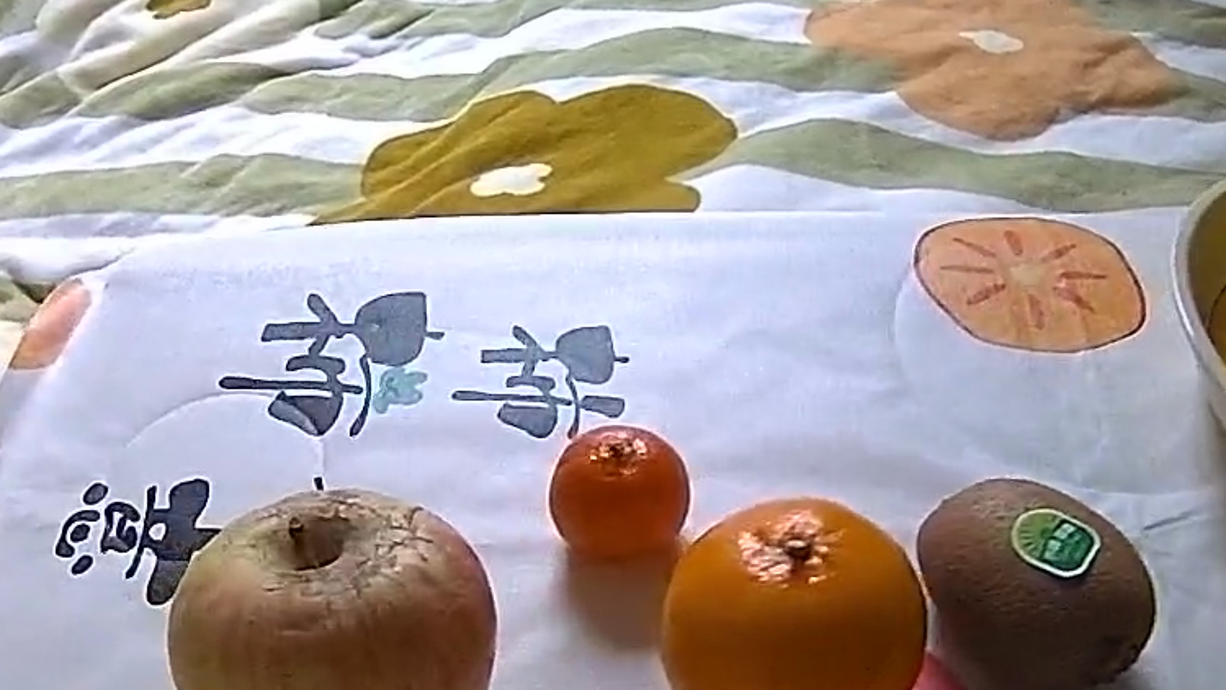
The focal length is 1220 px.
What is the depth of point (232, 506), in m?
0.356
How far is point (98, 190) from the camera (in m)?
0.873
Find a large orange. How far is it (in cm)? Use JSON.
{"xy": [793, 628], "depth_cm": 25.5}
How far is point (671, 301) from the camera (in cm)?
40.5
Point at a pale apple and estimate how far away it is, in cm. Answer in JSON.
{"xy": [331, 648], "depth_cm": 24.3}
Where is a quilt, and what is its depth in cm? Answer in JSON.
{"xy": [384, 40], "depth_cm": 100.2}
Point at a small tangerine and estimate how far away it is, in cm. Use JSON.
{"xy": [621, 489], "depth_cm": 31.3}
